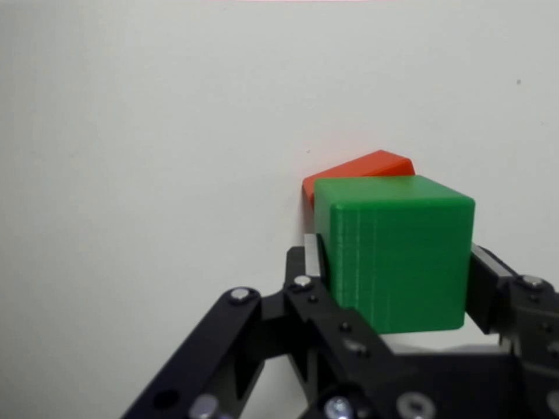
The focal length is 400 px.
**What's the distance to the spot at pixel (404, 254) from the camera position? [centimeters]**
14.0

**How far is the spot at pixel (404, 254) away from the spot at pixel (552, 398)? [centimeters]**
7.4

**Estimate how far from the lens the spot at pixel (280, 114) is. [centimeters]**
22.1

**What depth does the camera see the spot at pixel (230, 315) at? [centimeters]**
10.9

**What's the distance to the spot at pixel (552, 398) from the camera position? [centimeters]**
6.9

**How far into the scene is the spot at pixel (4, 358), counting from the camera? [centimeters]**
25.2

